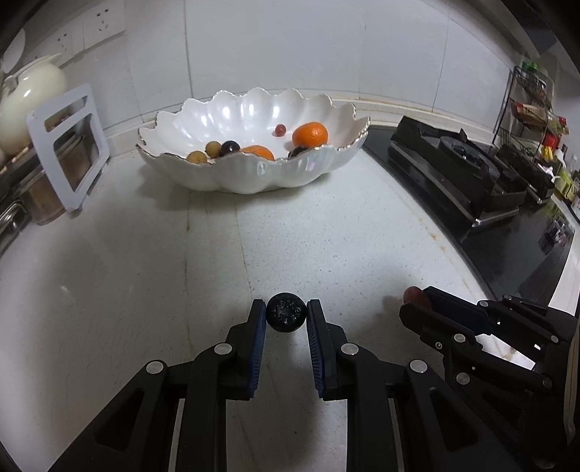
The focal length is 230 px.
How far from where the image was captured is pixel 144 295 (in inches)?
5.98

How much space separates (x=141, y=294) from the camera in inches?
5.99

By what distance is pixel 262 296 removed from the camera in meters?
0.159

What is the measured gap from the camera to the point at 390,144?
1.119 feet

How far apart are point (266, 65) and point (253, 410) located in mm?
473

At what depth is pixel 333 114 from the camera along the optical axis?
1.012ft

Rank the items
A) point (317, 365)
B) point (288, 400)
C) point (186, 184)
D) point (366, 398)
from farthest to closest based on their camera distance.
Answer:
point (186, 184), point (288, 400), point (317, 365), point (366, 398)

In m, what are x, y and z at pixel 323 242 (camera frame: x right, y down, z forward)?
(0.029, 0.005, 0.196)

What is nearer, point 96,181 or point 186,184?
point 186,184

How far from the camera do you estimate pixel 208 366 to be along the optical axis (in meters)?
0.066

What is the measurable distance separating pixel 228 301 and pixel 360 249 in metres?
0.118

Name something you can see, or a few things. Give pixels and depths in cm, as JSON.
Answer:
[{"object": "counter", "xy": [177, 274], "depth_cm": 16.7}, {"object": "small dark round fruit", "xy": [285, 317], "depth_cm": 11.5}]

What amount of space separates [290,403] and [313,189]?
0.207 m

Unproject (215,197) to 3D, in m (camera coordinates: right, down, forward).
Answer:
(-0.080, -0.042, 0.236)

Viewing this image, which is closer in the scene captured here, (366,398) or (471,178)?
(366,398)

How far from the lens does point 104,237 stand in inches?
7.56

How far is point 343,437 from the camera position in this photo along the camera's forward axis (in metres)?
0.092

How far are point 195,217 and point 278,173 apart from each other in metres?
0.096
